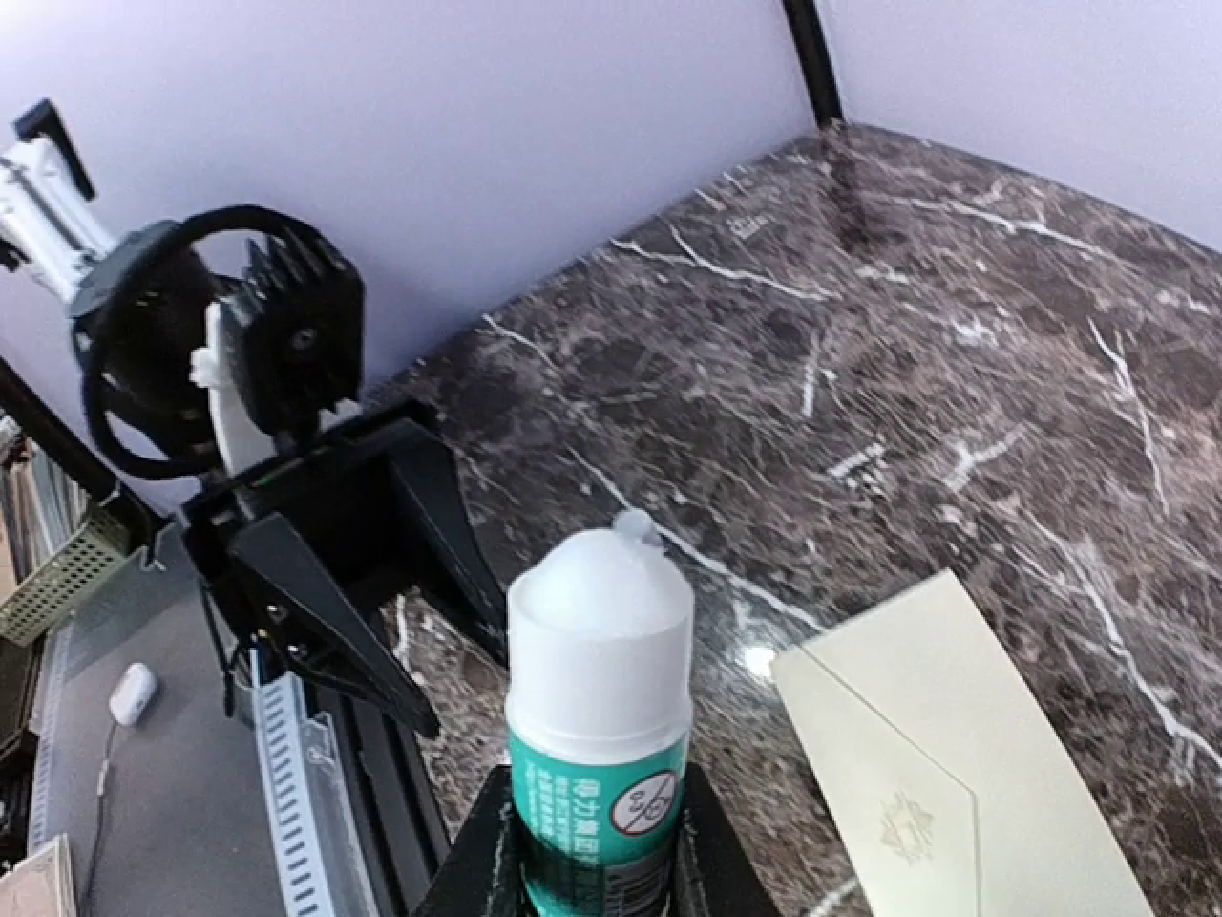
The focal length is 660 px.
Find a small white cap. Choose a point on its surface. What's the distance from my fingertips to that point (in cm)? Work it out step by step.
Where the fingertips would meet: pixel (596, 792), depth ≈ 9.4 cm
Small white cap: pixel (600, 616), depth ≈ 6.7 cm
Ahead = object depth - fingertip depth = 6.7 - 9.4 = -2.7 cm
Right of the fingertips ≈ 0.0 cm
Down from the fingertips ≈ -3.6 cm
Distance = sqrt(ahead^2 + right^2 + down^2) = sqrt((-2.7)^2 + 0.0^2 + (-3.6)^2) = 4.5 cm
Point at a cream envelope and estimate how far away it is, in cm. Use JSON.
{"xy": [961, 803], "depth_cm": 22.9}
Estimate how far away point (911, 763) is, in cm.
25.2
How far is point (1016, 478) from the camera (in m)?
0.32
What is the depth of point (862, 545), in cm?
34.1
